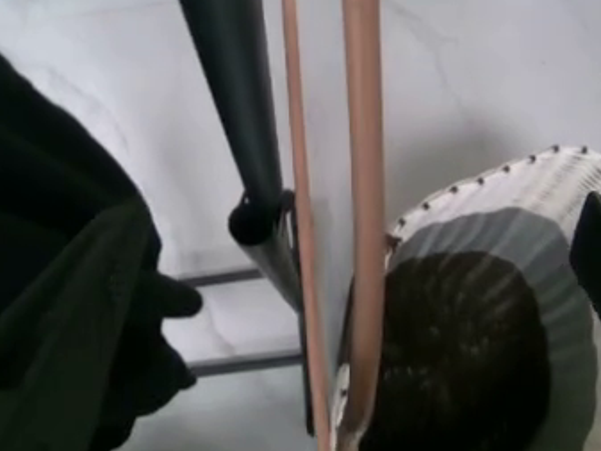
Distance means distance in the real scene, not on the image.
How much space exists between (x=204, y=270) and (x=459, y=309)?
1.501 ft

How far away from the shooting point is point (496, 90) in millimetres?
1135

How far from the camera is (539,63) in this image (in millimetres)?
1145

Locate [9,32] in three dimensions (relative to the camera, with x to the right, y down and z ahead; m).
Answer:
(-0.572, -0.380, 1.147)

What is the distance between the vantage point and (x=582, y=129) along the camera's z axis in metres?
1.118

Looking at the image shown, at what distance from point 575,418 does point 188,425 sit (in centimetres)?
61.4

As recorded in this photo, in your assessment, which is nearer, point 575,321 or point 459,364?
point 575,321

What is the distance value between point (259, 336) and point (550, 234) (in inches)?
20.13

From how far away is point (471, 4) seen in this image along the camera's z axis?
1.173m

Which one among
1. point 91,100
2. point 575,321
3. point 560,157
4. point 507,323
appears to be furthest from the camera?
point 91,100

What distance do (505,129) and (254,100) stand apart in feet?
3.284

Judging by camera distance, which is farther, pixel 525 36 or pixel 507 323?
pixel 525 36

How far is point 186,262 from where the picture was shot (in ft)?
3.448

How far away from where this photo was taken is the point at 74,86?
1.126m

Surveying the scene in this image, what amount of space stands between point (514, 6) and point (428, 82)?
0.252m

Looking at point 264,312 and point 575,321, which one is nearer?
point 575,321

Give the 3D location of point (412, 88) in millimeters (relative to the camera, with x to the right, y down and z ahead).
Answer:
(224, -272, 1137)

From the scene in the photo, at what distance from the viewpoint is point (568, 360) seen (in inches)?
30.78

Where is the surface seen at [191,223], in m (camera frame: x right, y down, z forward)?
(-0.198, -0.004, 1.067)

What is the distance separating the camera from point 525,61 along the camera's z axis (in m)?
1.145

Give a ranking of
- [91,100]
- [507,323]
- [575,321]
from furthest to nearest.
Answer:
[91,100], [507,323], [575,321]

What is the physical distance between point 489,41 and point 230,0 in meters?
1.114

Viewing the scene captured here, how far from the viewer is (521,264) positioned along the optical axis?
88.9 centimetres
